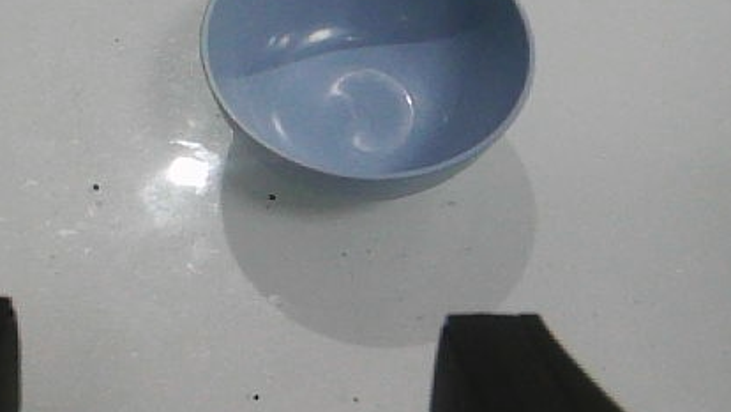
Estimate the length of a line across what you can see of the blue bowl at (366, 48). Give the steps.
True size ≈ 13.2 cm
Opposite edges: (202, 50), (530, 50)
Size in pixels = 530 − 202 = 328 px
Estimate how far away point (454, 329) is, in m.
0.106
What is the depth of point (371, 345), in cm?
34.4
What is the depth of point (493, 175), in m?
0.383
